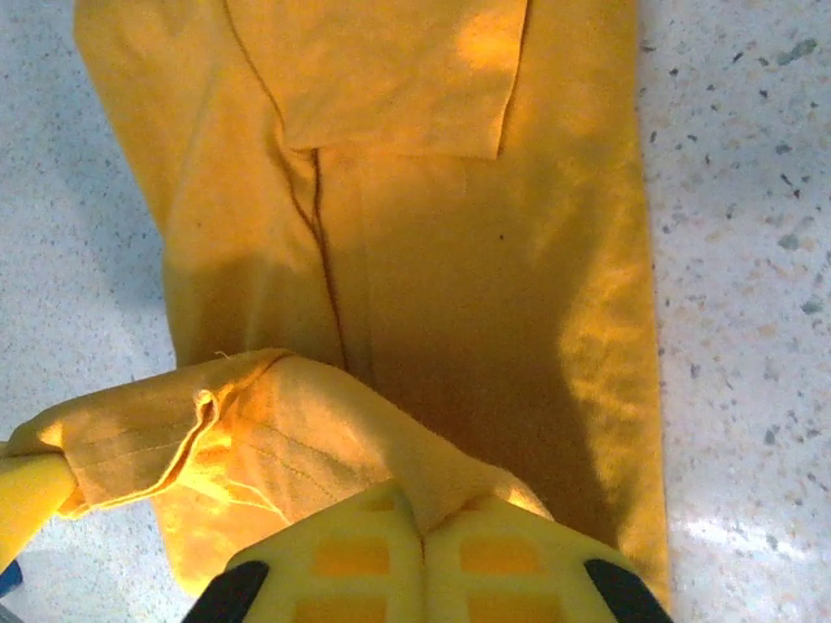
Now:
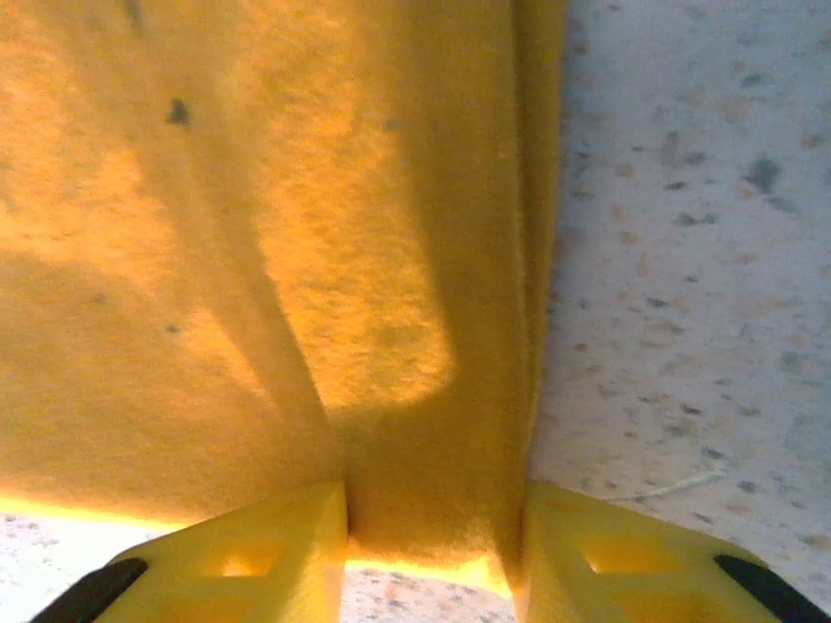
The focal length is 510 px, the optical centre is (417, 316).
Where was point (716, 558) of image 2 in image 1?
on the gripper
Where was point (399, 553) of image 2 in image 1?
out of view
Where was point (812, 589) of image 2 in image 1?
out of view
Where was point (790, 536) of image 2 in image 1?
out of view
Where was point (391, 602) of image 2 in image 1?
out of view
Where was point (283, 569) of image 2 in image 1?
on the gripper
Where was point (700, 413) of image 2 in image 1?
out of view
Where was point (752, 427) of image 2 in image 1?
out of view
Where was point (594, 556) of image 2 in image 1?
on the gripper
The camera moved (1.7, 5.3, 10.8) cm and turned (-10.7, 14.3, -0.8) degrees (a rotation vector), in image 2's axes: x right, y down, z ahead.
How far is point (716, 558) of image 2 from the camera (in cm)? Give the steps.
Match in image 1: it moves with the camera, so can't triangulate
Estimated depth ≈ 6.2 cm
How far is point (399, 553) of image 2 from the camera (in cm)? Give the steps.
Match in image 1: out of view, so can't triangulate
Estimated depth ≈ 9.5 cm
